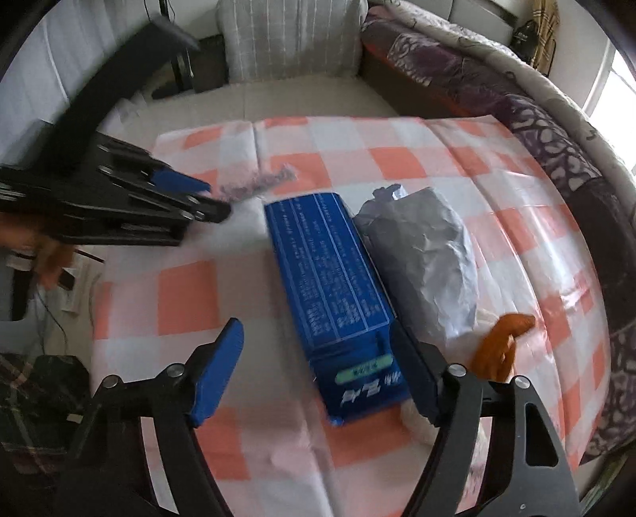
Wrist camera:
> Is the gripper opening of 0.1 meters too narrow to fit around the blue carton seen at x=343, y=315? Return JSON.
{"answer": false}
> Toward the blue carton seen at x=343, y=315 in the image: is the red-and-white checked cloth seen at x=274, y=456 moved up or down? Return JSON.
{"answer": "up"}
